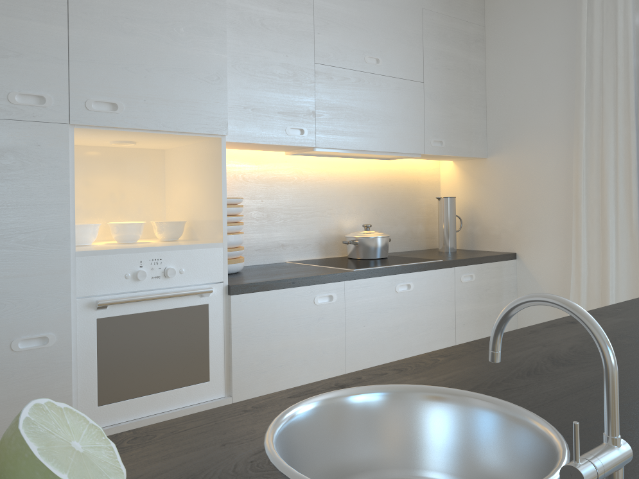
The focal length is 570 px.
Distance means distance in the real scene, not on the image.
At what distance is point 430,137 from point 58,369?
90.3 inches

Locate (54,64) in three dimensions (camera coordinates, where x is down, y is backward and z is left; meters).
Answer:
(-0.58, -1.84, 0.87)

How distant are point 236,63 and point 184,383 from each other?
4.47 feet

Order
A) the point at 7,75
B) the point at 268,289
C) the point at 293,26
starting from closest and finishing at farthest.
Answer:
the point at 7,75 → the point at 268,289 → the point at 293,26

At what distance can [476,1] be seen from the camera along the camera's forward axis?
353 centimetres

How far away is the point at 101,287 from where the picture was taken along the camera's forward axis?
1996 mm

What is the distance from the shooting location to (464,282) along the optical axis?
321cm

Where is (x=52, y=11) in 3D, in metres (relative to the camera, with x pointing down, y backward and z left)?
(-0.75, -1.83, 0.88)

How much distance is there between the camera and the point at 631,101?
112 inches

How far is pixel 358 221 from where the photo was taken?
3.49 m

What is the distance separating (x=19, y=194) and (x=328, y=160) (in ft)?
6.09

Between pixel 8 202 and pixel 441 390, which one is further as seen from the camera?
pixel 8 202

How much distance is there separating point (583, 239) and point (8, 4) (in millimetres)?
2871

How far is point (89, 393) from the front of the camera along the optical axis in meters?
1.99

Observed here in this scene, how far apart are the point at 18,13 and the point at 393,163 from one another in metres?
2.40

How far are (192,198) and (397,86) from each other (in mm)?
1352

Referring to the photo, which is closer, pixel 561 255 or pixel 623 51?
pixel 623 51

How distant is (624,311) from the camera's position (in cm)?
163

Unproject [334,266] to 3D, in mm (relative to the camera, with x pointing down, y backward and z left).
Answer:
(134, -2894, -75)

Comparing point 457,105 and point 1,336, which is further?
point 457,105

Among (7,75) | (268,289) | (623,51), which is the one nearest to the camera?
(7,75)

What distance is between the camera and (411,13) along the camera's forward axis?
317 cm

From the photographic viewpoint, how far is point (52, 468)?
0.32 m
